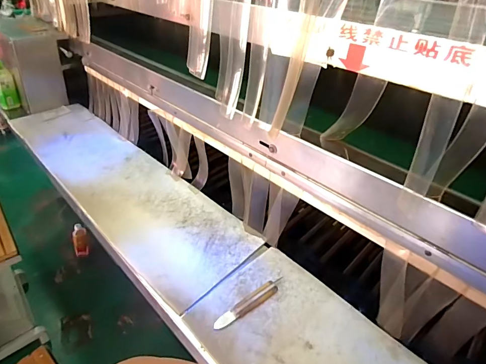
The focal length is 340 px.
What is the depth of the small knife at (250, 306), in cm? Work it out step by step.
Edges: (213, 326), (281, 279)
Physical size parallel to the image plane ≈ 17.9 cm
Size in pixels = √((281 - 213)² + (326 - 279)²) = 83 px
Distance from the camera = focal length · physical size / size in pixels = 340 · 17.9 / 83 = 73.3 cm
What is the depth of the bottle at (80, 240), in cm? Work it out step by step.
Edges: (79, 223), (81, 257)
Physical size parallel to the image plane ≈ 17.6 cm
Size in pixels = √((81 - 79)² + (257 - 223)²) = 34 px
Distance from the camera = focal length · physical size / size in pixels = 340 · 17.6 / 34 = 176.0 cm
